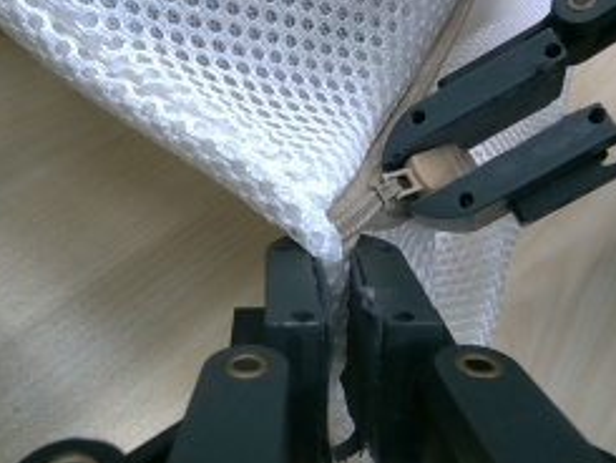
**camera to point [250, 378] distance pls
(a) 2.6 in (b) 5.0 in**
(a) 2.6 in

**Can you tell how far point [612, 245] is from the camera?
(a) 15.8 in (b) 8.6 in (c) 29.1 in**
(b) 8.6 in

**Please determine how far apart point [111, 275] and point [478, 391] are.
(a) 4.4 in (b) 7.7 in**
(a) 4.4 in

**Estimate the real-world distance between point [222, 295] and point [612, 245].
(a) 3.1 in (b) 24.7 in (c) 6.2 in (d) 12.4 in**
(c) 6.2 in

